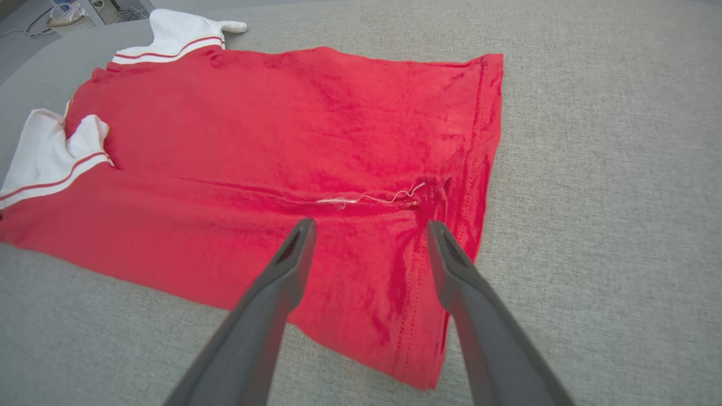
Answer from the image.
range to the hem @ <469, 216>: 16 cm.
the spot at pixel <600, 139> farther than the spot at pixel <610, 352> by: 5 cm.
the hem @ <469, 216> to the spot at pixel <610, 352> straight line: 10 cm.
